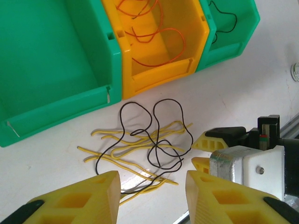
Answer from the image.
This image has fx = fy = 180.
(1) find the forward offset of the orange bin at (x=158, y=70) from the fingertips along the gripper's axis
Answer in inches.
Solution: 5.9 in
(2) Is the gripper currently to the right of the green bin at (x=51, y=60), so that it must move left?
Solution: yes
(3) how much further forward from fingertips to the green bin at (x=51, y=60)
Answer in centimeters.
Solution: 14.2 cm
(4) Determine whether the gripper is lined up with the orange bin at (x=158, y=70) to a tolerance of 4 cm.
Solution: yes
